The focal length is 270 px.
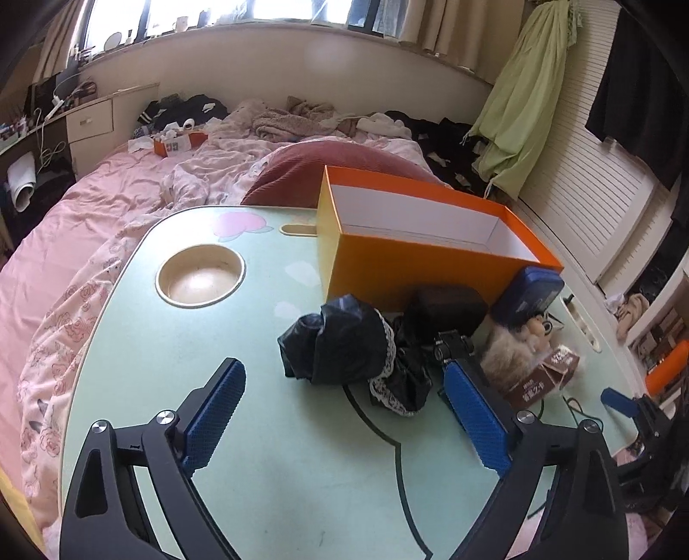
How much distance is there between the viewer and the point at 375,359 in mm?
131

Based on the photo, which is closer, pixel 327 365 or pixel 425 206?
pixel 327 365

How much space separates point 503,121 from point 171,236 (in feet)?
3.78

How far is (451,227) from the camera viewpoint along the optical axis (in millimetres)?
304

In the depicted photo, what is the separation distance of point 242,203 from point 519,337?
0.33 metres

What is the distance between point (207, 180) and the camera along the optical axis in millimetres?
582

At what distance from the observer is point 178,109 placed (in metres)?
0.86

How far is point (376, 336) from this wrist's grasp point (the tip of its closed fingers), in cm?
2.0

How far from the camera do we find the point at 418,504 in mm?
105

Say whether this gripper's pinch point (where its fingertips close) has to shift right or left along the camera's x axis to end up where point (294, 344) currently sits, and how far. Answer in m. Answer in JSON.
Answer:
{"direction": "left", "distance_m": 0.025}

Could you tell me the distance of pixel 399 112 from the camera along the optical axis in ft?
3.61

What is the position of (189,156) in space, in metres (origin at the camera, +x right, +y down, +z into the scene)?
(-0.563, -0.487, 0.762)

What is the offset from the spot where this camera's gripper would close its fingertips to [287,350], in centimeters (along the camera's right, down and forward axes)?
(-2.9, -0.4, 0.0)

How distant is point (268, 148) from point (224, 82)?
72.0cm

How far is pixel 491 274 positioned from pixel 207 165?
0.74m

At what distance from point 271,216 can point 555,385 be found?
29.8 cm

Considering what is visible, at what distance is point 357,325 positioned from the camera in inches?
5.05

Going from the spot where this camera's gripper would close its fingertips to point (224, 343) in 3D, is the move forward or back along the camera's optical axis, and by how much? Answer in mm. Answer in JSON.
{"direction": "forward", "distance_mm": 28}

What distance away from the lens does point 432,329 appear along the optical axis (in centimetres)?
16.7

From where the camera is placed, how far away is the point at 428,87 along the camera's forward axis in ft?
3.35

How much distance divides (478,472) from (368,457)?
0.07 metres

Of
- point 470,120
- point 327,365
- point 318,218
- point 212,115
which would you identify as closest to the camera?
point 327,365

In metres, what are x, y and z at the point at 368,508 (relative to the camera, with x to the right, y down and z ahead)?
(0.013, 0.112, 0.102)

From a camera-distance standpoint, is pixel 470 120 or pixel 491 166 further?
pixel 470 120

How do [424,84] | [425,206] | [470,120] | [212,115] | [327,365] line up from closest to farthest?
[327,365]
[425,206]
[212,115]
[424,84]
[470,120]

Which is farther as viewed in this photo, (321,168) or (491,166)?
(491,166)

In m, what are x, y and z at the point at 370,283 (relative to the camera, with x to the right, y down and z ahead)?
(0.017, -0.004, 0.178)
